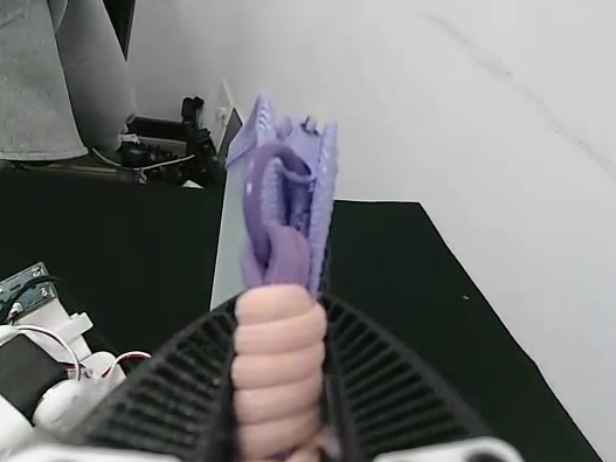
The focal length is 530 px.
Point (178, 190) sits 0.609 m from the camera.
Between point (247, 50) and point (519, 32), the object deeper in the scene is point (247, 50).
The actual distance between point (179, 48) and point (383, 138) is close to 1.142 m.
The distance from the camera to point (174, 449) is 0.084 m.
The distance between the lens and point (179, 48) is 1.691 m.
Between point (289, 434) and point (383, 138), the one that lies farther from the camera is point (383, 138).
